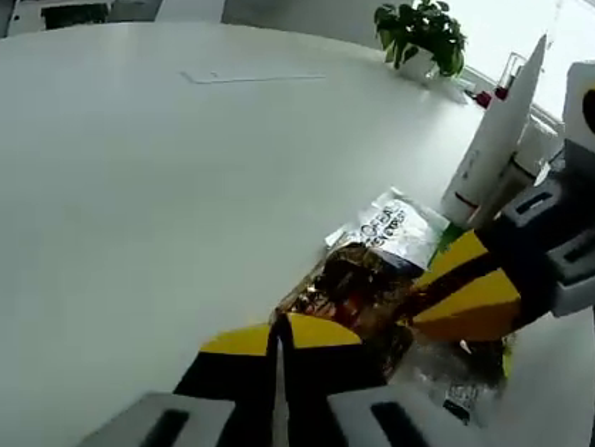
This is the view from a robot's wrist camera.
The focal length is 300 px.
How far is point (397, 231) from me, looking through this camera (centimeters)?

Approx. 21.8 centimeters

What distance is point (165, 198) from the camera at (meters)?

Approx. 0.179 meters

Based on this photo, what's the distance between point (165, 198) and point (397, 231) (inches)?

Approx. 6.5 inches

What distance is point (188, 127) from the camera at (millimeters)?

Approx. 253 millimeters

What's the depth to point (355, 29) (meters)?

Approx. 2.247 meters

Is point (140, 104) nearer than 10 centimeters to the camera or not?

No

